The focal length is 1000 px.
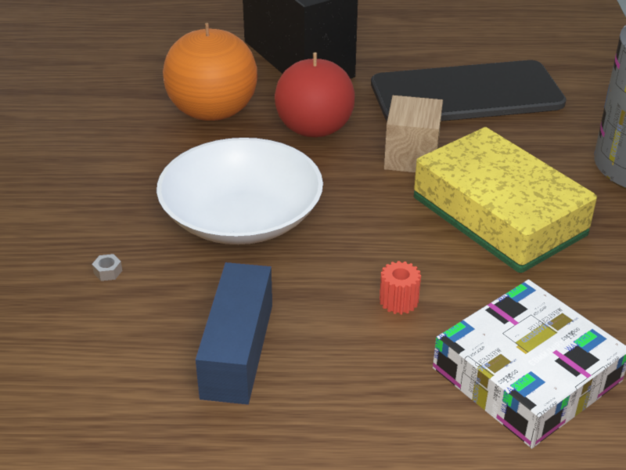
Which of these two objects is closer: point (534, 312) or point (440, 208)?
point (534, 312)

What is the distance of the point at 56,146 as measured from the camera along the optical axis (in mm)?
769

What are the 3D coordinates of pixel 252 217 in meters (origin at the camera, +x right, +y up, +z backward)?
(-0.042, 0.012, -0.693)

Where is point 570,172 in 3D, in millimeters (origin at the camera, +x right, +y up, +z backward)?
(191, 46, -743)

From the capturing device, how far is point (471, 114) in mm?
796

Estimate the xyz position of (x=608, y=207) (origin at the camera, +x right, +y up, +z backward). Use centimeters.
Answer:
(21.0, 2.0, -71.0)

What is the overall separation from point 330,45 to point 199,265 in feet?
0.823

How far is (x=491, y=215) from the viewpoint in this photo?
0.653 m

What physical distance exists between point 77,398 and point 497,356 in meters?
0.239

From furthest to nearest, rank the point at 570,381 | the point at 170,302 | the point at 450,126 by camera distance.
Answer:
the point at 450,126 > the point at 170,302 > the point at 570,381

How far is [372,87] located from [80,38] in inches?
10.84

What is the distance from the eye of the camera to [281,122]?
2.608ft

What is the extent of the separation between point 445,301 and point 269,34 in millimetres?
327

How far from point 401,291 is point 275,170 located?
15.8cm

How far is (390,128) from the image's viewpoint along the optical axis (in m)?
0.722

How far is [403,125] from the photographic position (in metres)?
0.719

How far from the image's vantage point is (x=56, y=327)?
24.18 inches

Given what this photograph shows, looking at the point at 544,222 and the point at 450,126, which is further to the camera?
the point at 450,126

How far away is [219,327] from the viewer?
568 mm

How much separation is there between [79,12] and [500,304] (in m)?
0.544

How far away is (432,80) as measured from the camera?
83.1cm

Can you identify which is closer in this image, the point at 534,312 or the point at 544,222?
the point at 534,312

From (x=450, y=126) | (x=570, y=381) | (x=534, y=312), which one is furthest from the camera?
(x=450, y=126)
